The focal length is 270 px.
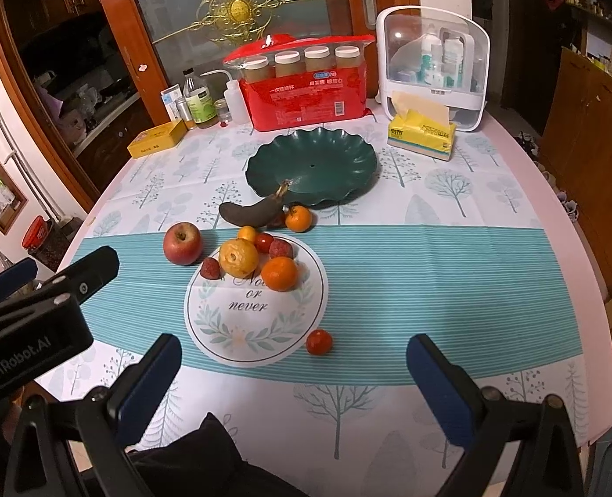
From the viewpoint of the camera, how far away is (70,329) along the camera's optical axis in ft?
0.203

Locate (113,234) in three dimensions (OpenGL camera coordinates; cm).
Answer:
(-43.2, 3.6, -49.0)

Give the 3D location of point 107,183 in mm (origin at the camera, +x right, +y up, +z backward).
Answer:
(-1223, 421, -1298)

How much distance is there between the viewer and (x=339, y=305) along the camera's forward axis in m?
0.328

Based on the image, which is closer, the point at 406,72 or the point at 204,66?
the point at 406,72

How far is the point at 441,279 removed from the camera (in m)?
0.328

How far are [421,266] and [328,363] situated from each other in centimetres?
18.1

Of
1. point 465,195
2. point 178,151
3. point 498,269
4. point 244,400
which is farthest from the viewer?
point 178,151

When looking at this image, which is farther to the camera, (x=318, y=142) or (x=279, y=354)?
(x=318, y=142)

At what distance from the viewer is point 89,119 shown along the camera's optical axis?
3.634 feet

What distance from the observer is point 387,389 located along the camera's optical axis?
0.257 m

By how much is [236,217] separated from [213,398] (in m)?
0.264

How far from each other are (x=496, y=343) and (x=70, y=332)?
0.388m

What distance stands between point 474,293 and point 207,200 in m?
0.485

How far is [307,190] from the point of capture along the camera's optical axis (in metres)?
0.461

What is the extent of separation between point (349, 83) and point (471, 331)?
1.806ft

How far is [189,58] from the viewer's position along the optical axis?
2.079 feet

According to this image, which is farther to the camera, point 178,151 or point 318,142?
point 178,151

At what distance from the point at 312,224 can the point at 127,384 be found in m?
0.364

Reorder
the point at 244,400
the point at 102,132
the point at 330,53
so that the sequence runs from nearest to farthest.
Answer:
1. the point at 244,400
2. the point at 330,53
3. the point at 102,132

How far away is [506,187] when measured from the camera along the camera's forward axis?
41.3 cm

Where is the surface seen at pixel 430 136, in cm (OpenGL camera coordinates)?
(24.5, 22.2, -45.5)

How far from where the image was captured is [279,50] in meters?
0.468
